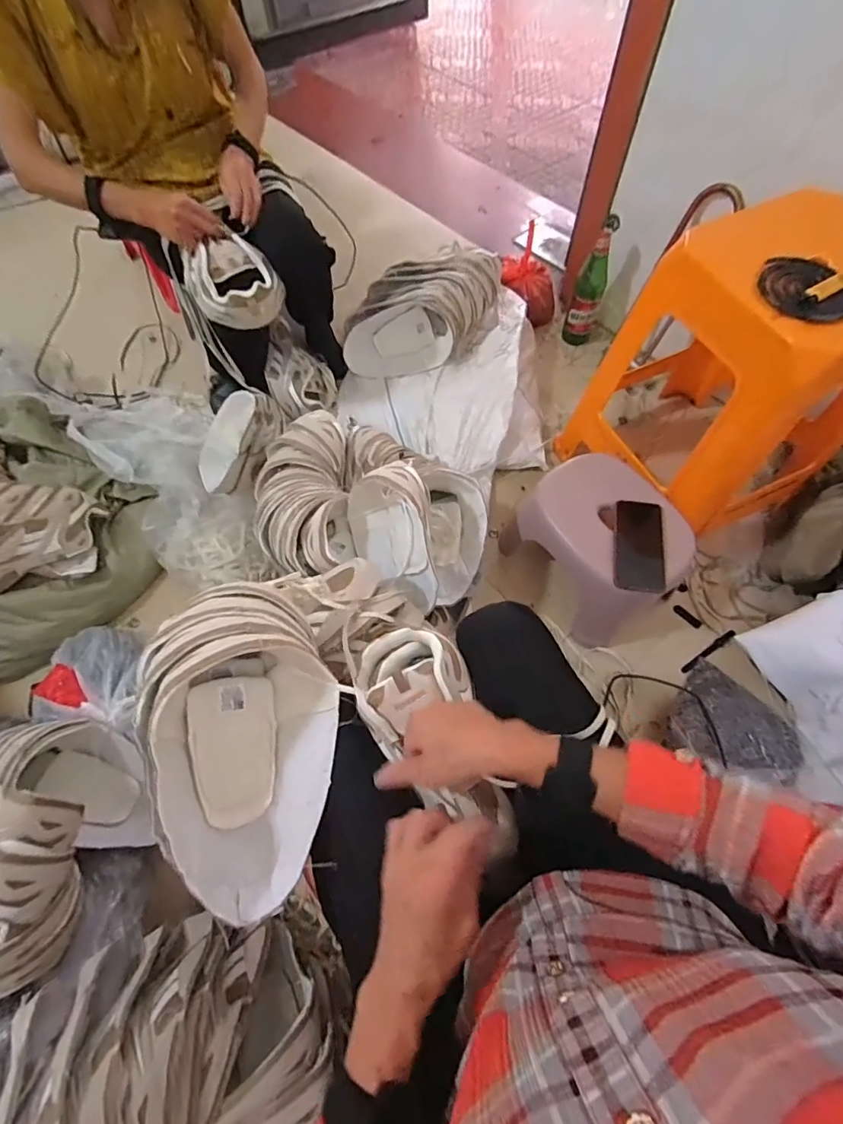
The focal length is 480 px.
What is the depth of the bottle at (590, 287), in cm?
113.2
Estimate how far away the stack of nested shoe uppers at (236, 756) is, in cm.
45.2
